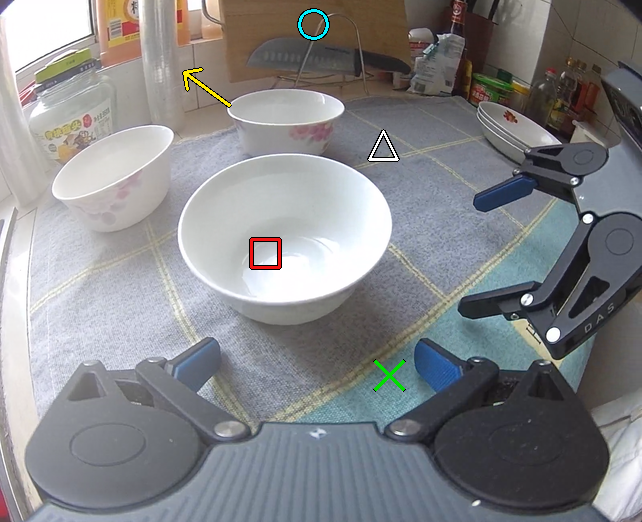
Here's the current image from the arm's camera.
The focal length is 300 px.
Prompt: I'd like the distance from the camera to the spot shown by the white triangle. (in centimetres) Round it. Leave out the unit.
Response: 32

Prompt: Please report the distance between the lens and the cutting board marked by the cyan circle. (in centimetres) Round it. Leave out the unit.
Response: 32

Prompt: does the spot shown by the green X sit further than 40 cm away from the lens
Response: no

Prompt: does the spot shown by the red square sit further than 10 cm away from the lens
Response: yes

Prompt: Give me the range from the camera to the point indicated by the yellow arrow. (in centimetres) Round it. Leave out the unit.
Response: 33

